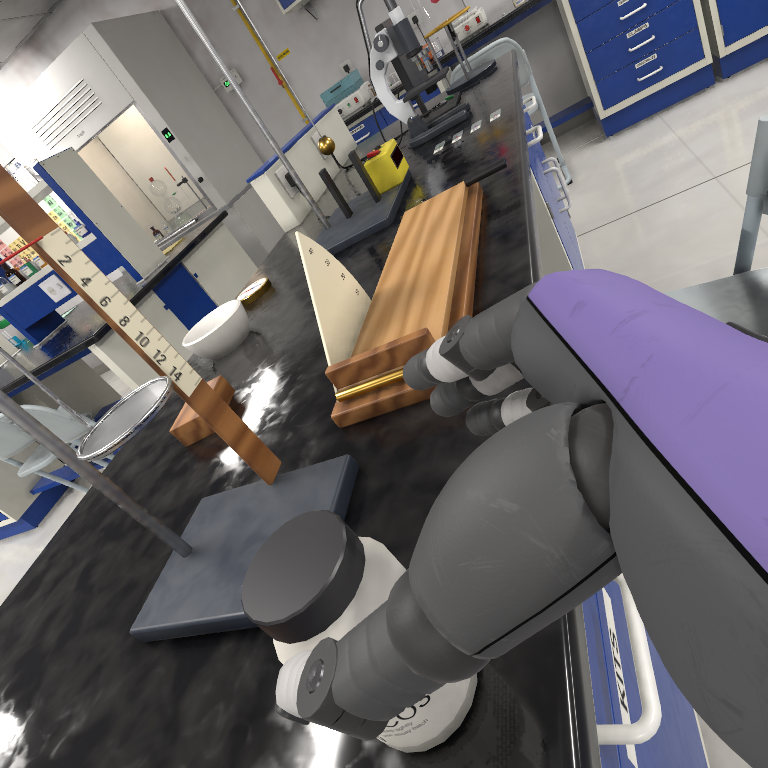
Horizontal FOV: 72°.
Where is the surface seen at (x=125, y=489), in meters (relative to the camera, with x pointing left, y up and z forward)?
(0.372, -0.152, 0.755)

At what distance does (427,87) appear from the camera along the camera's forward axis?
1.357 m

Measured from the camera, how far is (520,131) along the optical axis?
104.6 centimetres

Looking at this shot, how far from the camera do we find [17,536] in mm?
3592

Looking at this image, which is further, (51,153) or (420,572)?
(51,153)

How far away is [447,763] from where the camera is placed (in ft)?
0.867

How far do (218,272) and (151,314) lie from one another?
2.053 feet

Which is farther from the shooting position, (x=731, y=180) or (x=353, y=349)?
(x=731, y=180)

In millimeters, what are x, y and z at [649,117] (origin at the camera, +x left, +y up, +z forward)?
(-1587, 1593, 3135)

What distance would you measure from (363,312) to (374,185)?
57.4cm

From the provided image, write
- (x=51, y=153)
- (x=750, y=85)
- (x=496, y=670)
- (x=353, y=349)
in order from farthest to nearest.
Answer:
(x=51, y=153)
(x=750, y=85)
(x=353, y=349)
(x=496, y=670)

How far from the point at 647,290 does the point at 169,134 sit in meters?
3.966

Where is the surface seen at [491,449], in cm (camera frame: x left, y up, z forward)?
(-1.8, -1.1, 8.8)

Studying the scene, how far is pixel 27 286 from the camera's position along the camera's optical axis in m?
2.833

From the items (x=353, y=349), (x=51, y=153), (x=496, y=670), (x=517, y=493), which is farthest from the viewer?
(x=51, y=153)

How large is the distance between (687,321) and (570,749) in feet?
0.791

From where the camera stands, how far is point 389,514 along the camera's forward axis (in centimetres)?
42.2

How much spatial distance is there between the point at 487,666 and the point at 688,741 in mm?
607

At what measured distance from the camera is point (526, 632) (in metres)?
0.088

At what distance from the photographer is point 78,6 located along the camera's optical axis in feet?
12.371

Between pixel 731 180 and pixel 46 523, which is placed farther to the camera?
pixel 46 523

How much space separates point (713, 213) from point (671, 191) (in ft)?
1.161

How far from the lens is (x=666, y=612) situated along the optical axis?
0.062m
